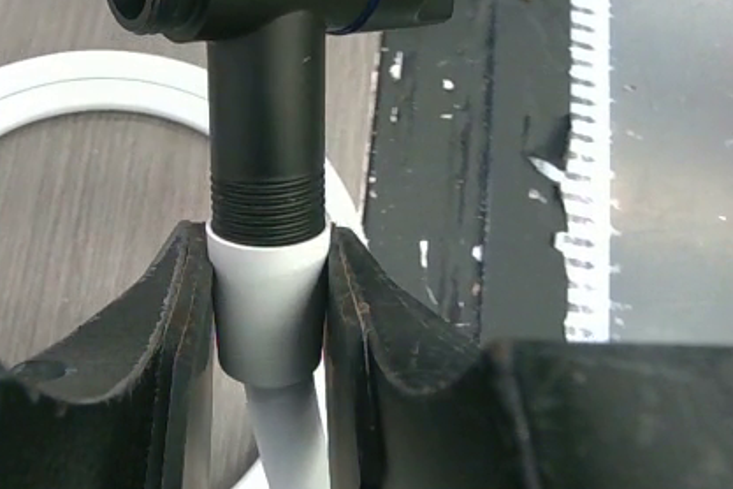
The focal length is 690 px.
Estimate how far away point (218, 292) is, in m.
0.12
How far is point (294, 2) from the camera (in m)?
0.10
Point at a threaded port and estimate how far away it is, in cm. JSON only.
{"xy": [280, 211], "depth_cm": 11.4}
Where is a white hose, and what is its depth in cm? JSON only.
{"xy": [27, 92], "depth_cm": 30.0}
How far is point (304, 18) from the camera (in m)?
0.11
